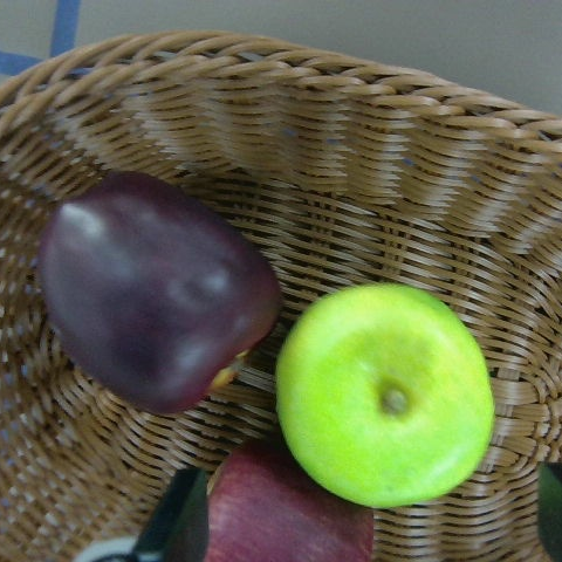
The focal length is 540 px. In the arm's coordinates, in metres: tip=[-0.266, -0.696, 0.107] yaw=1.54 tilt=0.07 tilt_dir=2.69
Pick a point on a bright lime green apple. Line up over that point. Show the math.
Bright lime green apple: at (385, 393)
Where the gripper would land: (349, 394)
Error right in the picture ≈ 0.010 m
Error up in the picture ≈ 0.016 m
Picture right, in the arm's axes = (cos(yaw), sin(yaw)) = (cos(1.54), sin(1.54)) = (0.031, 1.000)
Picture up, in the arm's axes = (-sin(yaw), cos(yaw)) = (-1.000, 0.031)
Move = error right × picture right + error up × picture up = 0.010 × (0.031, 1.000) + 0.016 × (-1.000, 0.031) = (-0.016, 0.010) m
New position = tip + move = (-0.266, -0.696) + (-0.016, 0.010) = (-0.282, -0.686) m
Length of the move = √((-0.016)² + 0.010²) = 0.019 m
Lined up before moving (within 0.02 m)? 0.019 < 0.02, so yes
